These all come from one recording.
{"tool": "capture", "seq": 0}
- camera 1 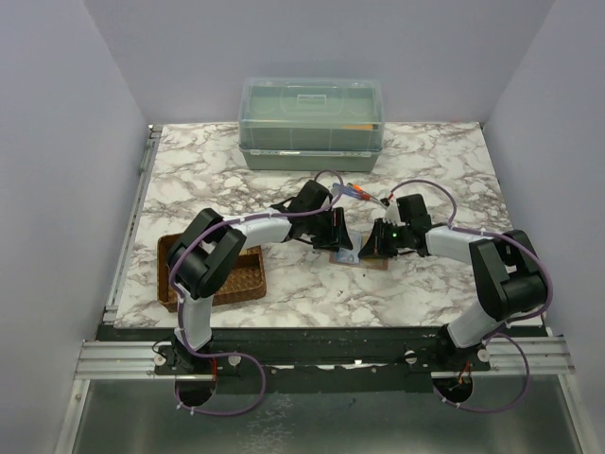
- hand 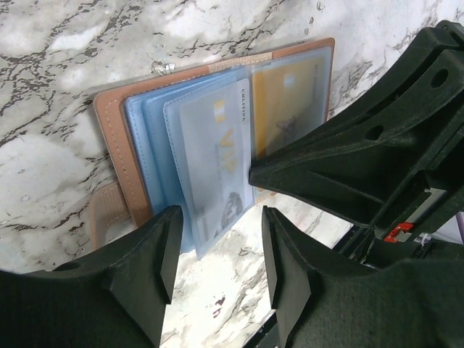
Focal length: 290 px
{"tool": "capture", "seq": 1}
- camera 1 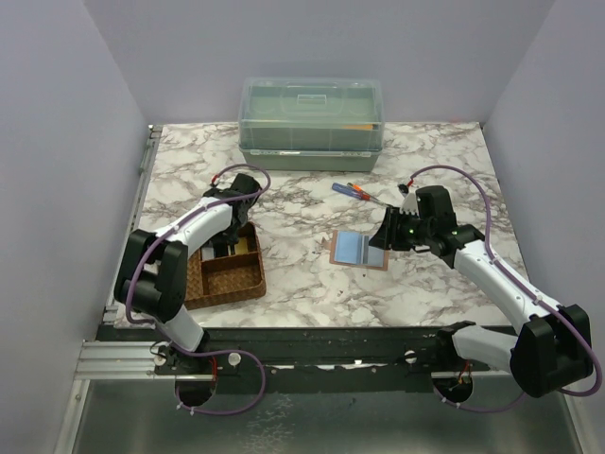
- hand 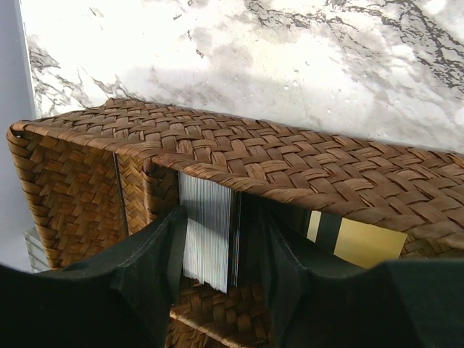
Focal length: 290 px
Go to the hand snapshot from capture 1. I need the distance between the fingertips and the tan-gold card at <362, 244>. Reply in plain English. Roughly 3.5 in.
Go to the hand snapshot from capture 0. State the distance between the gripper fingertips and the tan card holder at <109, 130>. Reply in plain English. About 2.6 in.
